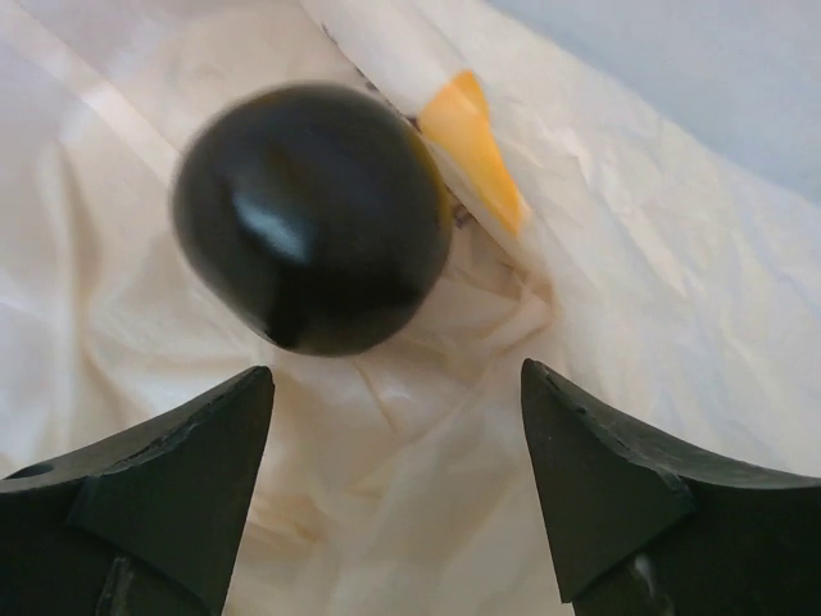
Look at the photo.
Query: State whether the dark round fruit at column 311, row 216 appears left or right of the gripper.
Result: left
Query: What's the camera's distance to the dark round fruit at column 311, row 216?
Result: approximately 10.2 cm
